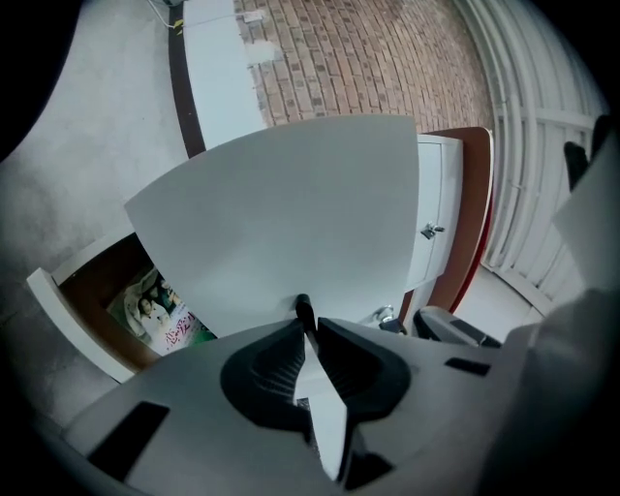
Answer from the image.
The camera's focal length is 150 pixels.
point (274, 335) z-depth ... 0.08 m
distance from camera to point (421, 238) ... 0.25 m
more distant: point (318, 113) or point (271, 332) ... point (318, 113)
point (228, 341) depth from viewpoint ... 0.06 m
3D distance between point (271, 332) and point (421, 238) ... 0.31 m
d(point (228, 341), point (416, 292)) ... 0.46 m
